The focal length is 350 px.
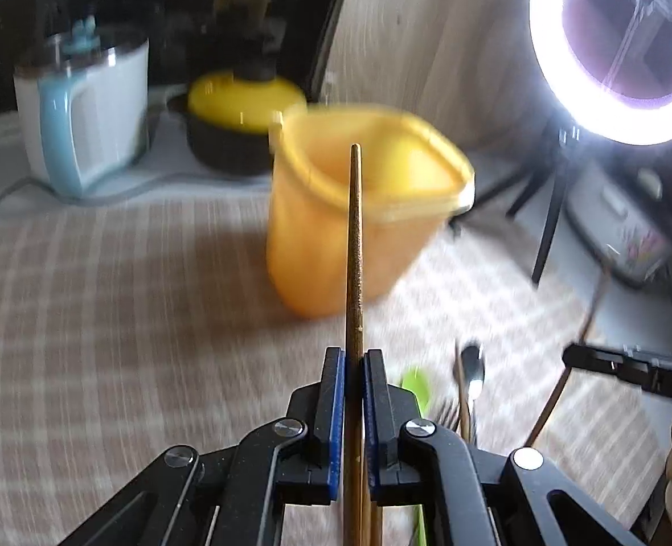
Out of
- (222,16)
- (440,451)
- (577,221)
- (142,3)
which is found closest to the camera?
(440,451)

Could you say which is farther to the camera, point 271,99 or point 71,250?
point 271,99

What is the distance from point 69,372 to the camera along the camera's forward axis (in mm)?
204

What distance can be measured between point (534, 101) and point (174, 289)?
0.740 m

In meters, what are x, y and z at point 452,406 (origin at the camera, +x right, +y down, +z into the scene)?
(0.101, 0.116, 0.279)

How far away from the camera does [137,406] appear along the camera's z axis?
0.689ft

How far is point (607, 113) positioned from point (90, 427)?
0.566m

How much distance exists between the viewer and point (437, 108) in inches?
21.18

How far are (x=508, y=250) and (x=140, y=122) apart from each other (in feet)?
1.675

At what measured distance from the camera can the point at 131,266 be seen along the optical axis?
280mm

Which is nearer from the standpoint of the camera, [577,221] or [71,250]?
[71,250]

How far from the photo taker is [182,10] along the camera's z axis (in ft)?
1.220

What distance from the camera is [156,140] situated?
407 mm

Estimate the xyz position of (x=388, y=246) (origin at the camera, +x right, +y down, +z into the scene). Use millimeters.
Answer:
(36, -19, 244)

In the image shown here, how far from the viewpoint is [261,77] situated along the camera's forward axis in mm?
344

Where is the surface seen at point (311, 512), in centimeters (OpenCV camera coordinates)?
(-1.8, 16.2, 19.8)

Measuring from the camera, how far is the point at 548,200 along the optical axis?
0.626 metres

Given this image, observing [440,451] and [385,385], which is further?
[385,385]

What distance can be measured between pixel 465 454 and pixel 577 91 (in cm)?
39.5

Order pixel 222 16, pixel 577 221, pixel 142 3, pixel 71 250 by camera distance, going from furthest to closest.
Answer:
1. pixel 577 221
2. pixel 222 16
3. pixel 142 3
4. pixel 71 250

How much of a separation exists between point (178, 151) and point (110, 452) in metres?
0.358

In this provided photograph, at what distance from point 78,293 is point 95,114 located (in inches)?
6.98

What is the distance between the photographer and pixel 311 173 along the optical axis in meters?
0.194
